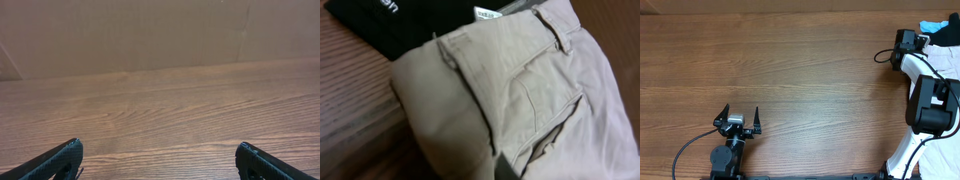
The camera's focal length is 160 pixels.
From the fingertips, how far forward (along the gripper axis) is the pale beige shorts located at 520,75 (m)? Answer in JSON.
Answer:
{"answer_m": 0.065}
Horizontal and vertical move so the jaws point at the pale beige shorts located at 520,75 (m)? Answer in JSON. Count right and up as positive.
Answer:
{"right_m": 0.037, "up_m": 0.022}
